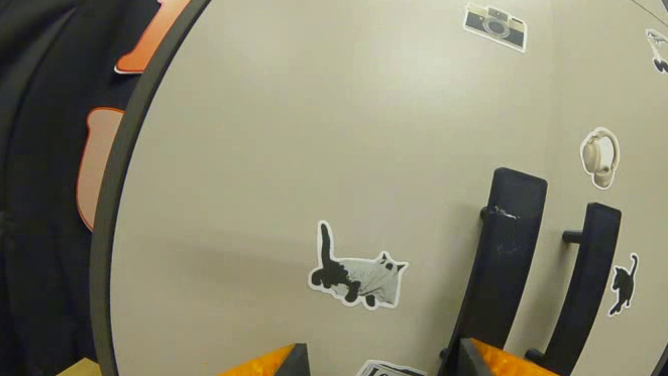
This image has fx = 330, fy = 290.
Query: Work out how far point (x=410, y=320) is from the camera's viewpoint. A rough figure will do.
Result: 0.16 metres
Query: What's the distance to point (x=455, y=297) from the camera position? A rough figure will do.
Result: 0.16 metres
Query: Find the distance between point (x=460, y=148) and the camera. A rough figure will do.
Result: 0.17 metres
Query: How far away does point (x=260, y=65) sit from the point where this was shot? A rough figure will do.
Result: 0.18 metres
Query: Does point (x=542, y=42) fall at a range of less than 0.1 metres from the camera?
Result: no
